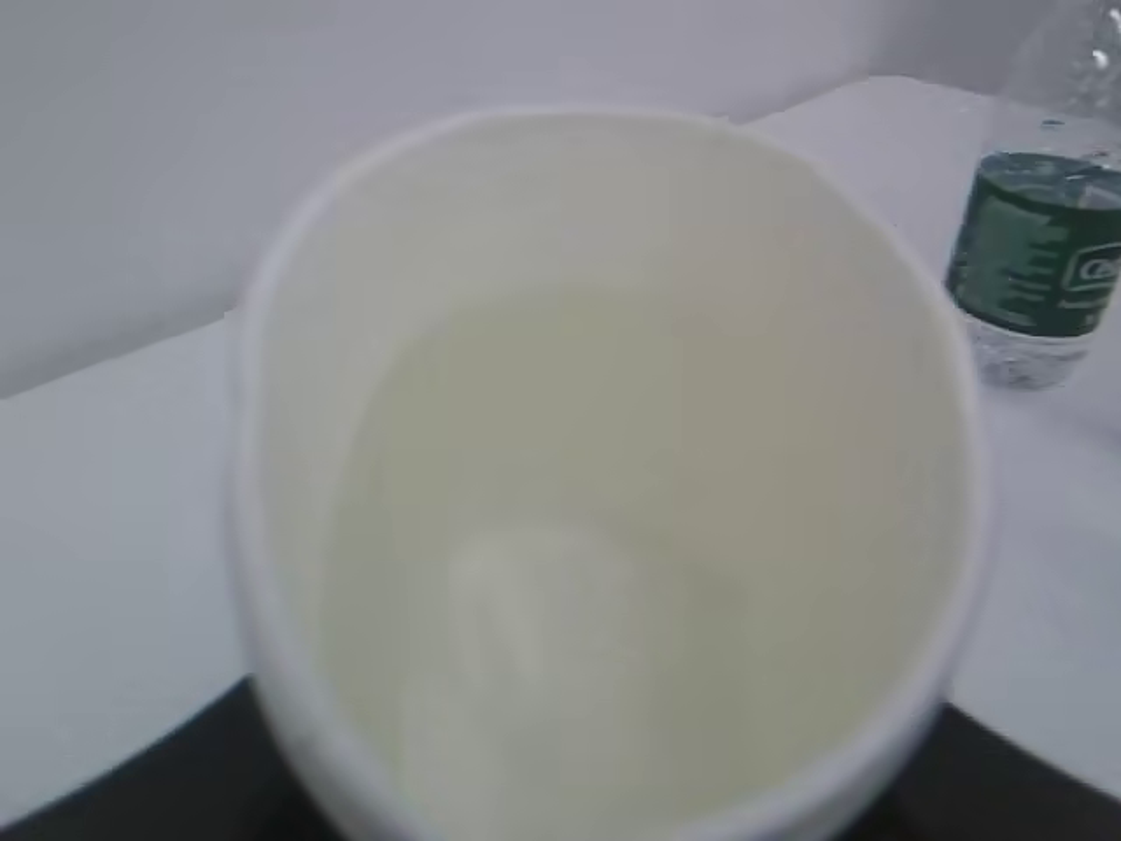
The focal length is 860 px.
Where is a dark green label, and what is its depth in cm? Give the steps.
Position in the image: (1037, 254)
Edges: (1018, 332), (1065, 158)
Apparent size = √((1065 − 1018)² + (332 − 158)²) = 180 px
True size ≈ 6.4 cm
Distance from the camera = focal length × true size / apparent size = 860 × 6.4 / 180 = 30.6 cm
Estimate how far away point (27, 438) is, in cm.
32.1
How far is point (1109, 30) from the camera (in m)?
0.265
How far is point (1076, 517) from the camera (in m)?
0.288
